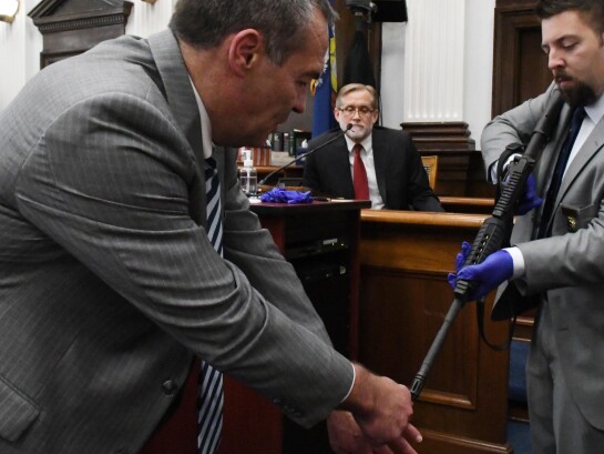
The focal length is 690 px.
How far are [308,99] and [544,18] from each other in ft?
15.5

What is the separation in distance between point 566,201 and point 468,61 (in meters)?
3.79

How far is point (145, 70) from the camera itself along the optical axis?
40.9 inches

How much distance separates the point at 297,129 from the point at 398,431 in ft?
17.3

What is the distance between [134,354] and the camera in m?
1.09

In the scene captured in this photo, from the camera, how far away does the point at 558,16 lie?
5.31 ft

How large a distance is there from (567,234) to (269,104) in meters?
0.80

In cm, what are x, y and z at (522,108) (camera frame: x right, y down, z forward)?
(68, -37, 207)

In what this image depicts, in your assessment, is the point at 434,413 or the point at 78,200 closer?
the point at 78,200

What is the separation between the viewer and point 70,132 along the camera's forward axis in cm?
91

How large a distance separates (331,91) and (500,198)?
3793 mm

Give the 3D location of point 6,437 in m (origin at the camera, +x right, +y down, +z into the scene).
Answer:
(-0.41, 0.29, 1.01)

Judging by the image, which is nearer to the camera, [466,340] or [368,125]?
[466,340]

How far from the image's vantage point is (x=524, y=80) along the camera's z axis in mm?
5004

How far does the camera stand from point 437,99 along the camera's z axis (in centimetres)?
525

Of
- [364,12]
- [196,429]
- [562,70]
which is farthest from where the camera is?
[364,12]

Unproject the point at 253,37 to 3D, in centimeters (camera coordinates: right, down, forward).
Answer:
(-7, -28, 102)

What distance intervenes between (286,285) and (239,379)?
0.39m

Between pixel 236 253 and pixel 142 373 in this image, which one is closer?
pixel 142 373

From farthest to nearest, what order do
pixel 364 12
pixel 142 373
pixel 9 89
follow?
pixel 9 89 > pixel 364 12 > pixel 142 373

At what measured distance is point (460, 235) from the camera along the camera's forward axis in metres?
2.29

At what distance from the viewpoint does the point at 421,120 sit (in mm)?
5291

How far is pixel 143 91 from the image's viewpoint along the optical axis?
3.15 ft
